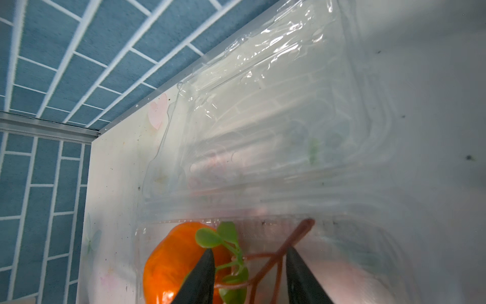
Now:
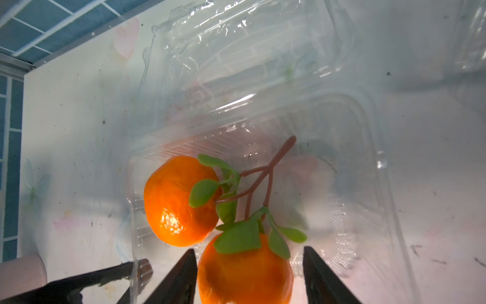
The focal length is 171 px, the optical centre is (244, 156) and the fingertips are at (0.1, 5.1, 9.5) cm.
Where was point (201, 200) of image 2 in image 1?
out of view
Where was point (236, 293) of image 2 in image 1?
out of view
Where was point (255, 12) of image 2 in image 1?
[274, 62]
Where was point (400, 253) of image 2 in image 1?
out of view
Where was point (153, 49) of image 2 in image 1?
[177, 103]
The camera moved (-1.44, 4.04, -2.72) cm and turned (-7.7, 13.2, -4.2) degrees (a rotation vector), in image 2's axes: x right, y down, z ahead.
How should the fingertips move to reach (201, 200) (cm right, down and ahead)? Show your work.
Match in image 1: out of view, so can't triangulate
Depth by eye ~ 11.7 cm
Right of the camera ~ -3.0 cm
Down from the camera ~ 2.8 cm
Offset = (right, down, depth) - fingertips = (-3.0, 2.8, 11.7) - (0.1, 5.1, 9.5) = (-3.1, -2.3, 2.2) cm
Would closing now pinch that exact spot? no
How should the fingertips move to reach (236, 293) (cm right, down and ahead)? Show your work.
Match in image 1: out of view, so can't triangulate
Depth by eye ~ 8.2 cm
Right of the camera ~ -0.4 cm
Down from the camera ~ 6.2 cm
Offset = (right, down, depth) - fingertips = (-0.4, 6.2, 8.2) - (0.1, 5.1, 9.5) = (-0.5, 1.1, -1.3) cm
Would closing now pinch that exact spot? yes
